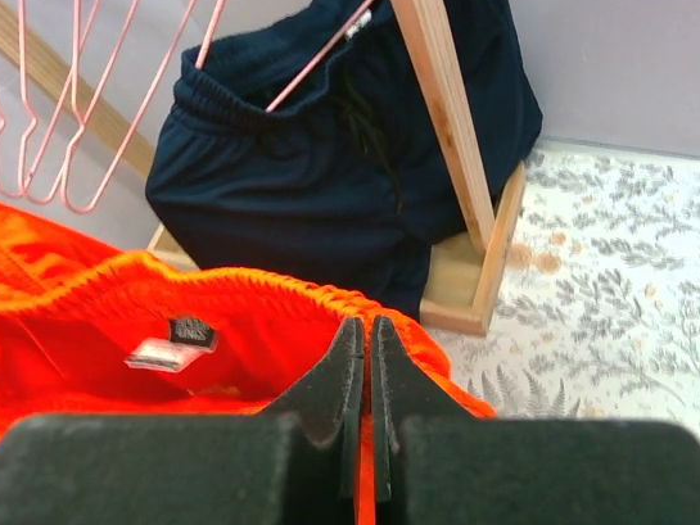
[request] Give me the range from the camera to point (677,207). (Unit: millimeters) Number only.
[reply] 606
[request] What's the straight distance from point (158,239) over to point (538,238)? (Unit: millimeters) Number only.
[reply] 600
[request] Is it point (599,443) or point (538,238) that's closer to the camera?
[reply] point (599,443)
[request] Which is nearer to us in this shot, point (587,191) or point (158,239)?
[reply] point (587,191)
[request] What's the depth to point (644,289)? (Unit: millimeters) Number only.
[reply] 574
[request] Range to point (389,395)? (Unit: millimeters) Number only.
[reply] 86
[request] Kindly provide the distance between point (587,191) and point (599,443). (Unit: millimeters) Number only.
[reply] 707
